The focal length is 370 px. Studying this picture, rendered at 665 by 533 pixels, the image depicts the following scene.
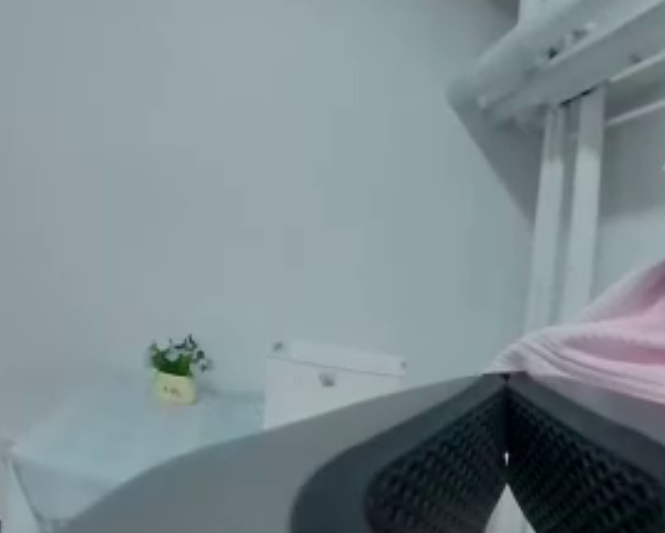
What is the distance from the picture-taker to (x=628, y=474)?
5.3 centimetres

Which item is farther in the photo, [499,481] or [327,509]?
[499,481]

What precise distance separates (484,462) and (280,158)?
93.8cm

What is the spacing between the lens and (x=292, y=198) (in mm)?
971

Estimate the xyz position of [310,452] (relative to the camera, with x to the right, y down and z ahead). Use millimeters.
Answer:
(-6, 38, 81)

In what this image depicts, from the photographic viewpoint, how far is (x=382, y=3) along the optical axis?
93.8 cm

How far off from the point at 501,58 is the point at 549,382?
1170 millimetres

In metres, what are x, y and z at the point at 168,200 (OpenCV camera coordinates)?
(-0.401, -0.144, 0.960)

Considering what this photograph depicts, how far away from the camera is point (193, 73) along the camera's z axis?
0.935 m

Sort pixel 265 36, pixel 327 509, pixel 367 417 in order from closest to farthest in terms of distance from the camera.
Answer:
pixel 327 509 → pixel 367 417 → pixel 265 36

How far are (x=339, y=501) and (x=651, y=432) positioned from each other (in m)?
0.064

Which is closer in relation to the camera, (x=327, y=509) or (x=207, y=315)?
(x=327, y=509)

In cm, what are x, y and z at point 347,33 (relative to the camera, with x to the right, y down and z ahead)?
(-0.2, -62.3, 94.1)

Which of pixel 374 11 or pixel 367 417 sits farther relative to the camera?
pixel 374 11

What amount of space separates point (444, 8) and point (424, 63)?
0.211 metres

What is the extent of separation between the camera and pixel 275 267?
98.4 cm

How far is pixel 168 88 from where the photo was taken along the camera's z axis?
936 millimetres

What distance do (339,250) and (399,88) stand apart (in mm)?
466

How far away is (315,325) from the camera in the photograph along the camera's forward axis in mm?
1002

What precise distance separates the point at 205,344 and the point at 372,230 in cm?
49.6

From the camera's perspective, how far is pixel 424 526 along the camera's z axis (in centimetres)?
7.9

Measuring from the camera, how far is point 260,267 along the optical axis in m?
0.983

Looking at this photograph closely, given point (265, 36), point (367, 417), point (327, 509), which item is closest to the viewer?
point (327, 509)
